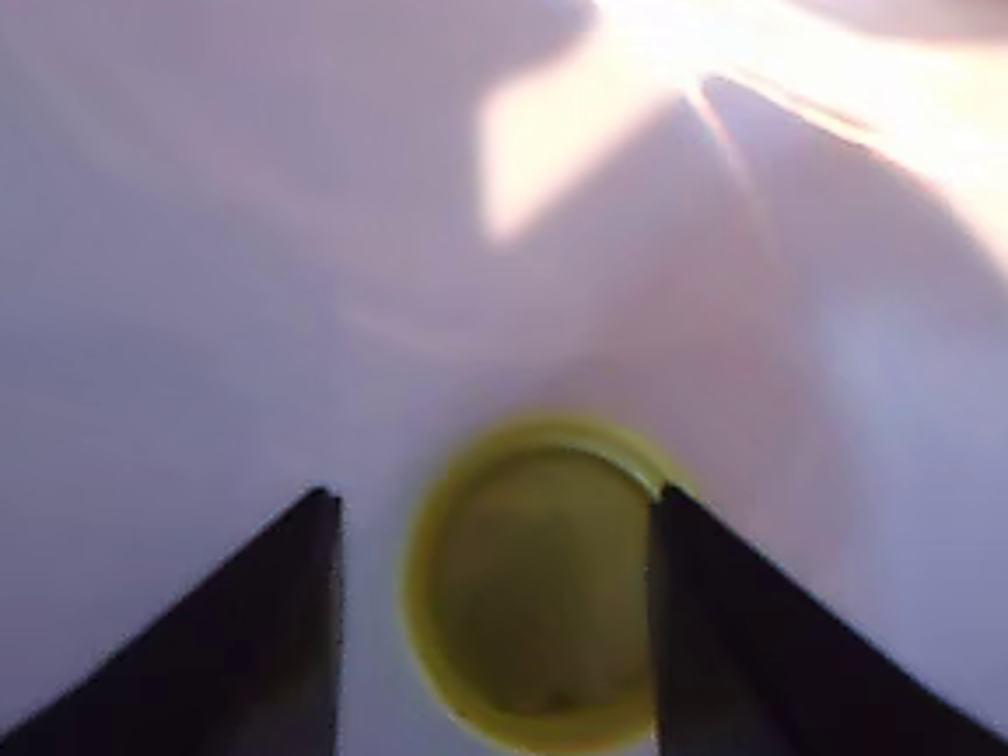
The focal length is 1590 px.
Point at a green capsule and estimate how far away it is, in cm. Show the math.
Pixel: (544, 579)
Edges: (517, 749), (545, 418)
Apparent size = √((545 − 517)² + (749 − 418)²) = 332 px
Physical size ≈ 3.0 cm
Distance = focal length × physical size / apparent size = 1590 × 3.0 / 332 = 14.4 cm
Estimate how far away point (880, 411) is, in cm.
16.0
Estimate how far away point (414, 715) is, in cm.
14.9
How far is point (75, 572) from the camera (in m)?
0.144
